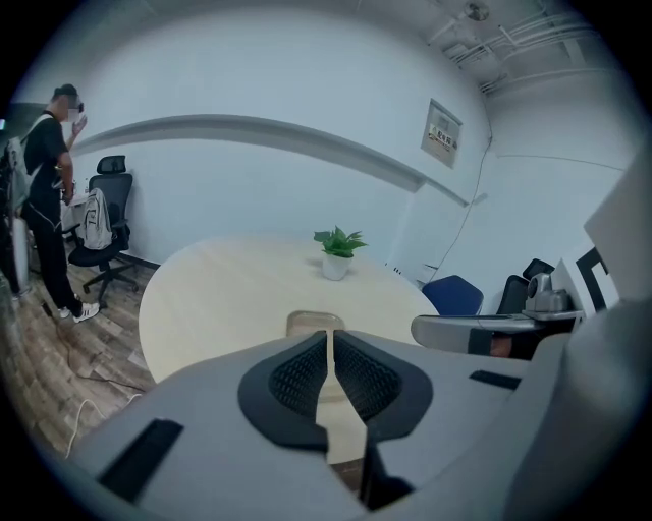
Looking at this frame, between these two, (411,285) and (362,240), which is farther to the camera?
(362,240)

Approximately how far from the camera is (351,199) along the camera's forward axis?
1.226 meters

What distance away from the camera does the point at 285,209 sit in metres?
1.171

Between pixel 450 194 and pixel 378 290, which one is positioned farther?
pixel 450 194

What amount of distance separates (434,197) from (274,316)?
159.7 centimetres

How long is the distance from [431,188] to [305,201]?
1.146 metres

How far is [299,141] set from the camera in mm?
987

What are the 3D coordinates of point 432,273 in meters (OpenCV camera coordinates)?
(1.175, 0.175, 1.519)

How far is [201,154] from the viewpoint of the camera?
868 mm

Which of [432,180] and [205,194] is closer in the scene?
[205,194]

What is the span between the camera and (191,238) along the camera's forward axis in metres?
1.114

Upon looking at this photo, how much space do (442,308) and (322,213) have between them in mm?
1101

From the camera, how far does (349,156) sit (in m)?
1.085

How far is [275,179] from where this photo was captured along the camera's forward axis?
107.0cm

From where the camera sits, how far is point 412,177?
122.0 cm

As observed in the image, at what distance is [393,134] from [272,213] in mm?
1131

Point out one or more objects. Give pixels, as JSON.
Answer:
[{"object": "office chair", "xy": [118, 192]}, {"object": "person", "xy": [44, 193]}]

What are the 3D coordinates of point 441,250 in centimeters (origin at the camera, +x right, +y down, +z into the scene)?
(122.9, -7.4, 143.1)
